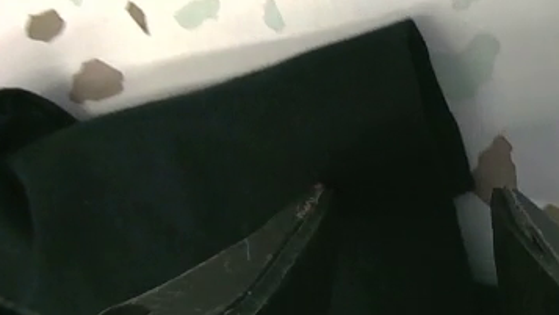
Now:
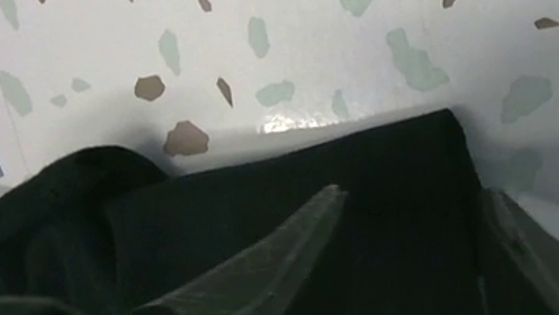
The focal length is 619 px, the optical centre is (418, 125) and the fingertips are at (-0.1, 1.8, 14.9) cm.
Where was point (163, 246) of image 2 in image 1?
[83, 196]
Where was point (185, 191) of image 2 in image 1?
[104, 133]
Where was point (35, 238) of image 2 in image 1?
out of view
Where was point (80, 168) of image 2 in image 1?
out of view
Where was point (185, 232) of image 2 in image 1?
[108, 177]
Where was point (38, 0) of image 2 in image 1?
out of view
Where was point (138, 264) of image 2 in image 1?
[54, 219]
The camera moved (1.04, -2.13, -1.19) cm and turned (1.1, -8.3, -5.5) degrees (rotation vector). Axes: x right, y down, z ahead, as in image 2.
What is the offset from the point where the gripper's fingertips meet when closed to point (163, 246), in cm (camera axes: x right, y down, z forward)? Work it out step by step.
Same point in image 1: (83, 196)
Lens distortion: small
Corrected for the turn = (83, 196) rotated by (-1.1, 8.3, 5.5) degrees = (185, 177)
Disparity in y = 177 - 246 = -69 px
Pixels from centre = 177 - 125 = 52 px
Depth = (focal length · move down - pixels from centre · move ahead) / disparity = (619 · (-2.13) - 52 · (-1.19)) / (-69) = (-1318.47 - (-61.88)) / (-69) = -1256.59 / (-69) = 18.2 cm
Right of the camera = (x - centre x) · depth / focal length = (163 - 418) · 18.2 / 619 = -7.5 cm
Down from the camera = (y - centre y) · depth / focal length = (246 - 125) · 18.2 / 619 = 3.6 cm
From the fingertips = (right, down, depth) - fingertips = (-7.5, 3.6, 18.2) - (-0.1, 1.8, 14.9) = (-7.4, 1.8, 3.3) cm
Would closing now pinch that exact spot? no
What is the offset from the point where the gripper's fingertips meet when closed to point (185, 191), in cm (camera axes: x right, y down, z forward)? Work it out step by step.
Same point in image 1: (104, 133)
Lens distortion: small
Corrected for the turn = (104, 133) rotated by (-1.1, 8.3, 5.5) degrees = (210, 120)
Disparity in y = 120 - 191 = -71 px
Pixels from centre = 120 - 125 = -5 px
Depth = (focal length · move down - pixels from centre · move ahead) / disparity = (619 · (-2.13) - (-5) · (-1.19)) / (-71) = (-1318.47 - 5.95) / (-71) = -1324.42 / (-71) = 18.7 cm
Right of the camera = (x - centre x) · depth / focal length = (185 - 418) · 18.7 / 619 = -7.0 cm
Down from the camera = (y - centre y) · depth / focal length = (191 - 125) · 18.7 / 619 = 2.0 cm
From the fingertips = (right, down, depth) - fingertips = (-7.0, 2.0, 18.7) - (-0.1, 1.8, 14.9) = (-6.9, 0.2, 3.8) cm
Would closing now pinch that exact spot? no
